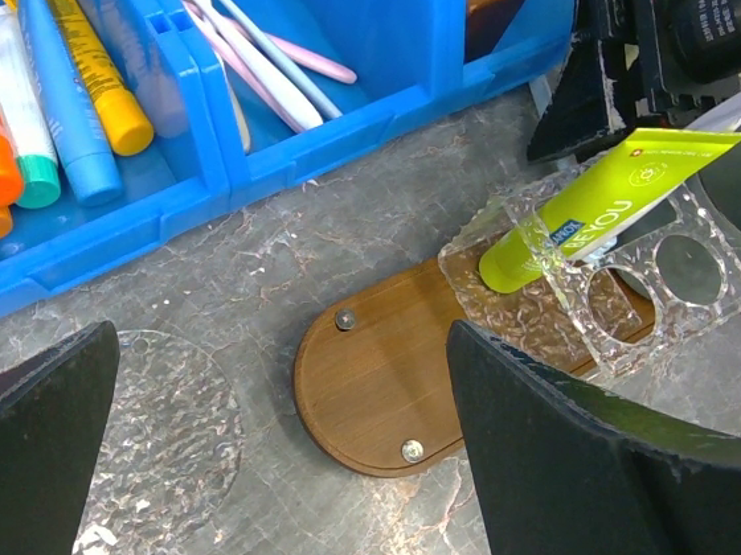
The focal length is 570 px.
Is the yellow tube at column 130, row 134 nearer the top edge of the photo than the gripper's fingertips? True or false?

True.

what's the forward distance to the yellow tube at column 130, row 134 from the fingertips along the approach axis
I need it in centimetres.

Estimated 19.8 centimetres.

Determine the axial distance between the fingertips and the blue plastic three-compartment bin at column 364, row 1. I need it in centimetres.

Roughly 28.6 centimetres.

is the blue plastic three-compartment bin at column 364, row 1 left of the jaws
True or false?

false

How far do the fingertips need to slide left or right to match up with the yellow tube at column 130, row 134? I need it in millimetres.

Roughly 92 millimetres left.

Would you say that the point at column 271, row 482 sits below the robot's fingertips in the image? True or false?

True.

